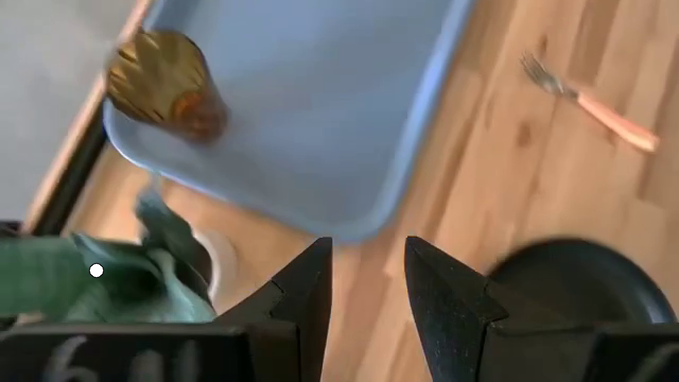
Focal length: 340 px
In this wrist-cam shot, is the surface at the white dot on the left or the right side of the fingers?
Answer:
left
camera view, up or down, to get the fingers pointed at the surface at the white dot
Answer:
down
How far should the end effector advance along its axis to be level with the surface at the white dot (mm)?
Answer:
95 mm
